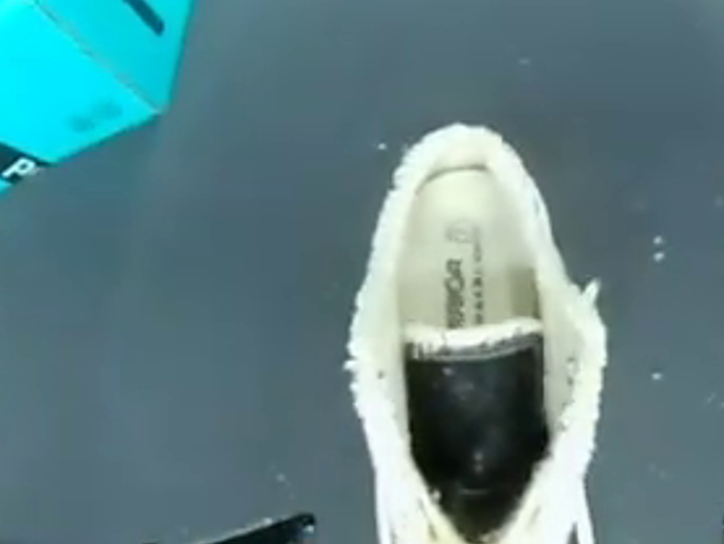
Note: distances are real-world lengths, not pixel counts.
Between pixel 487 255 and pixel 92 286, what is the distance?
0.872 ft

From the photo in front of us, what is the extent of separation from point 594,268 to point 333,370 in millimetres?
144

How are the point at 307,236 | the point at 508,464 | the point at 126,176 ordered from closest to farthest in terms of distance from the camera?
the point at 508,464 → the point at 307,236 → the point at 126,176

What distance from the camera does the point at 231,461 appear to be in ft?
0.960

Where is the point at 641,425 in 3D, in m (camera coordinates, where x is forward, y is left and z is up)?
(0.236, -0.134, -0.074)

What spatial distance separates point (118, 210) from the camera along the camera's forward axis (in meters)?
0.356

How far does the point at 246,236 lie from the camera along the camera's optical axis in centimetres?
32.0

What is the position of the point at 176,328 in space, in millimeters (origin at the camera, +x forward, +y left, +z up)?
(321, 114, -30)

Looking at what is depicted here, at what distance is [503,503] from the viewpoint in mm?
188

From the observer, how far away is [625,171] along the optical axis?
0.874ft

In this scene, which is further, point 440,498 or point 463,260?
point 463,260

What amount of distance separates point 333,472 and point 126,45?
29.6 centimetres

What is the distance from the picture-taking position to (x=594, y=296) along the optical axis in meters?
0.254

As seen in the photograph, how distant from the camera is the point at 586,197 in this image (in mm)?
269

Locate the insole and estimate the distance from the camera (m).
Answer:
[456, 302], 0.248 m

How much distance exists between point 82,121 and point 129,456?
0.747 feet

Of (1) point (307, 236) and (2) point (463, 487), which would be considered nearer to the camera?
(2) point (463, 487)

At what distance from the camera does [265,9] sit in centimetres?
36.2
